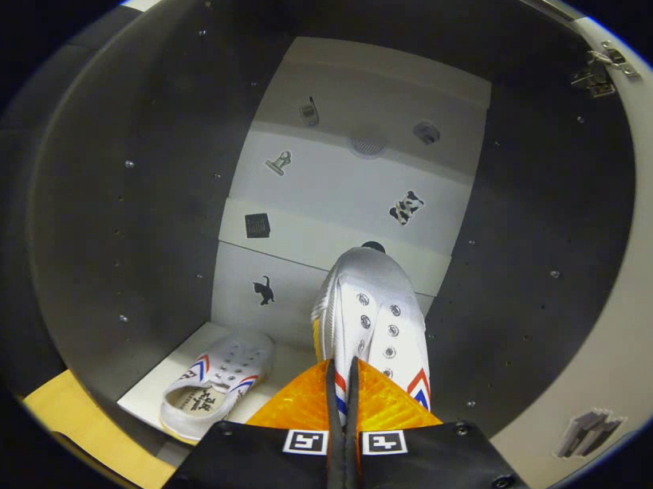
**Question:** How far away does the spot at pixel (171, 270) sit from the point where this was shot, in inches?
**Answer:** Estimated at 10.7 in.

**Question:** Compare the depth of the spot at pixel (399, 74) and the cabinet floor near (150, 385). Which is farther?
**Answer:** The spot at pixel (399, 74) is more distant.

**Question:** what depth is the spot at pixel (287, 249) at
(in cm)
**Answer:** 37.5 cm.

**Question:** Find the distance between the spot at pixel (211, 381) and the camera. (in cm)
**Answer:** Somewhere near 22.2 cm.

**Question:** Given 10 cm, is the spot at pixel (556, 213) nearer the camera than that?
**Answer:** nope

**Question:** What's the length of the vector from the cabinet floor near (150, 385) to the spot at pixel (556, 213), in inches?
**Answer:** 18.3 in

